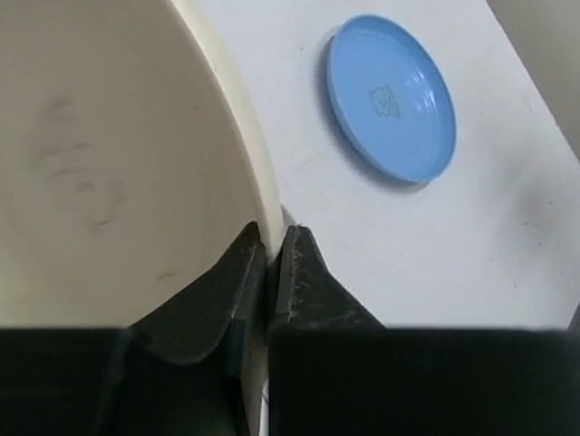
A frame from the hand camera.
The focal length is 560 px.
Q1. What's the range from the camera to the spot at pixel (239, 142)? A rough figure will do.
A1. 5 inches

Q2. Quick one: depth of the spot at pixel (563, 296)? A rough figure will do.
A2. 30 inches

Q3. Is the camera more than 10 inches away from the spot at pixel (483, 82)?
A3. yes

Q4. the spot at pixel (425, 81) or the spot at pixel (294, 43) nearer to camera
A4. the spot at pixel (294, 43)

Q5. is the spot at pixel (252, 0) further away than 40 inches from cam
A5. no

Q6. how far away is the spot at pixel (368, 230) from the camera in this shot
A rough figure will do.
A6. 22 inches

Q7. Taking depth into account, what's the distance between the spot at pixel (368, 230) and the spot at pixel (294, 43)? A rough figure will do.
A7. 8 inches

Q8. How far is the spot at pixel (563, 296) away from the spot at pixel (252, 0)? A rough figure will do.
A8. 22 inches

